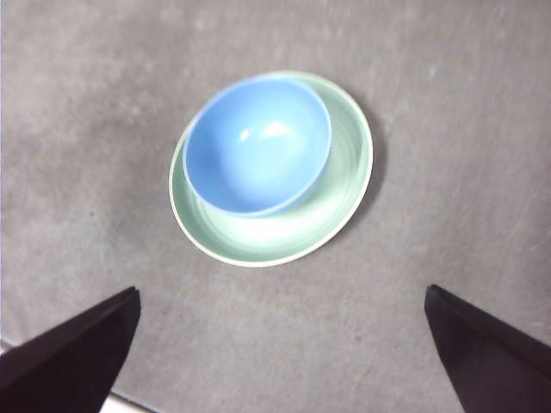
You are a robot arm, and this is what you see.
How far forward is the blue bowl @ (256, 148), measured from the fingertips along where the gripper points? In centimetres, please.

29.0

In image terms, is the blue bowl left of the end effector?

Yes.

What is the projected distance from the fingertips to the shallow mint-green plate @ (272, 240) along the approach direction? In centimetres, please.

22.0

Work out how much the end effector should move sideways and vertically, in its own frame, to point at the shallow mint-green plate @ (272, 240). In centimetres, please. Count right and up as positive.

[-1.0, -8.9]

